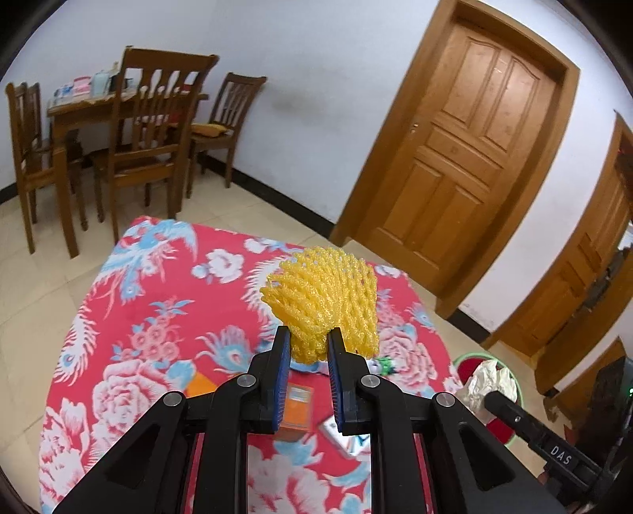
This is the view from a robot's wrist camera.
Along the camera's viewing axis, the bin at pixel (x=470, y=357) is 43.5cm out.
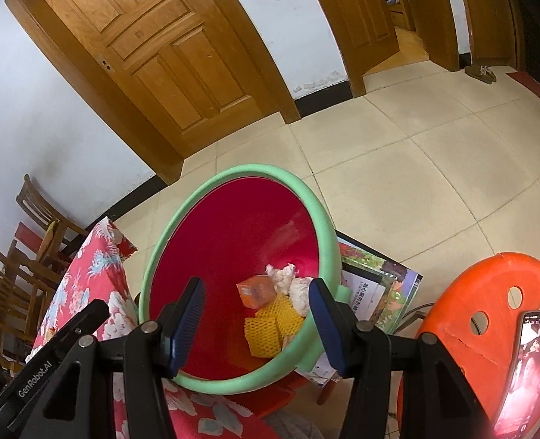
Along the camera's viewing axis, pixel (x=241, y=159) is 125.8cm out.
